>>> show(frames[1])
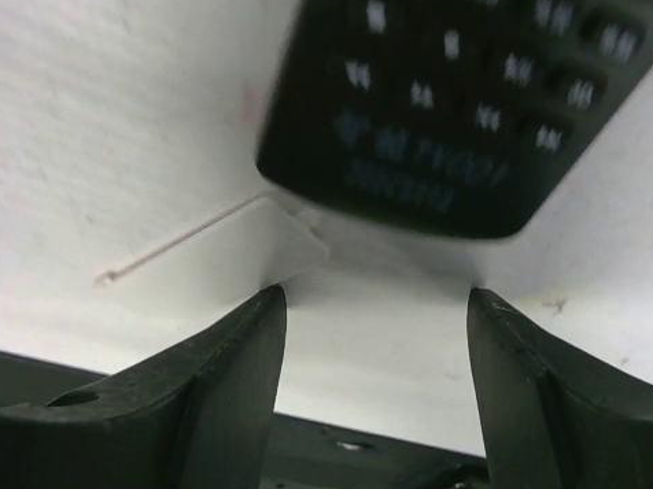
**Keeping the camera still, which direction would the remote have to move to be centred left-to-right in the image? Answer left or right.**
Left.

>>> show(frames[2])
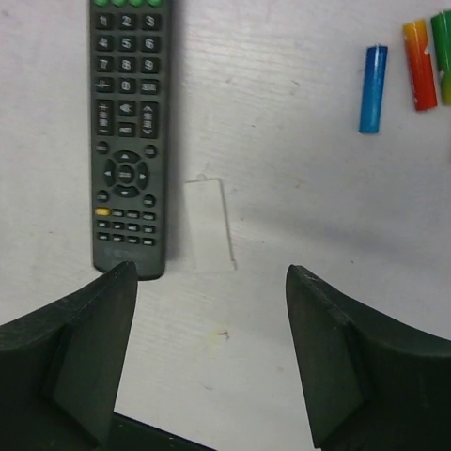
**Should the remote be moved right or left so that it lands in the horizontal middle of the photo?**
Right.

